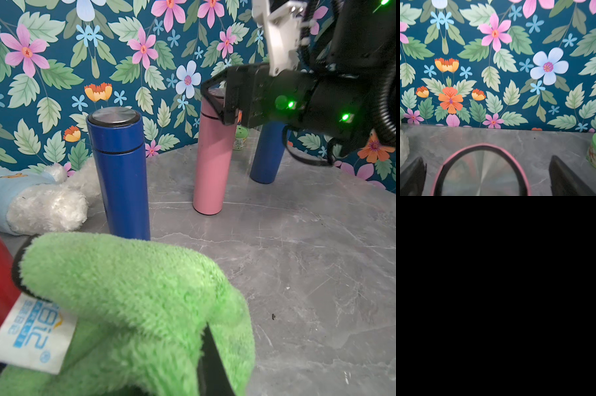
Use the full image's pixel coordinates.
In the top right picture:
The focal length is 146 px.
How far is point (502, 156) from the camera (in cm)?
10.6
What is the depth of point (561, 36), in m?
0.31
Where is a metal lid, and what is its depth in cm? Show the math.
Pixel: (480, 181)
Endpoints: (436, 179), (526, 179)
Size in the image = 526 − 436 = 90 px
Real size ≈ 5.8 cm
Distance from the camera = focal length × real size ÷ size in the image = 146 × 5.8 ÷ 90 = 9.4 cm
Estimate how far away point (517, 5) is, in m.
0.29
